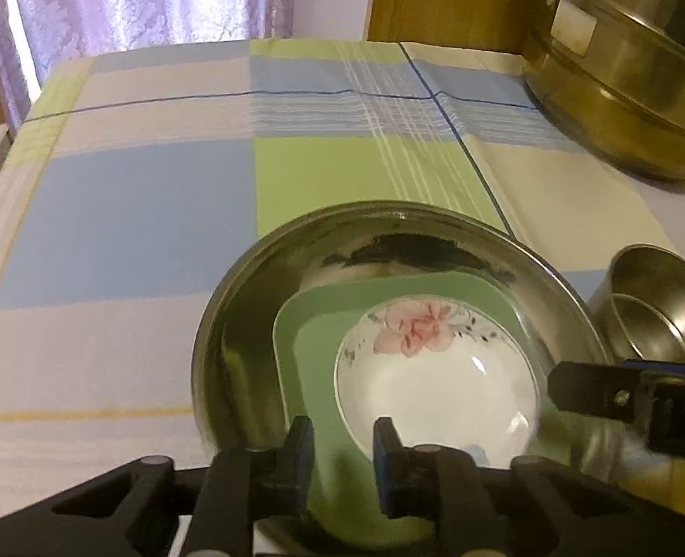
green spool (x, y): green spool not found
the point at (271, 33) observed depth: 125.9 centimeters
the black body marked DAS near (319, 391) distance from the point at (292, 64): not visible
the checked tablecloth near (118, 196) depth value: 30.7 centimeters
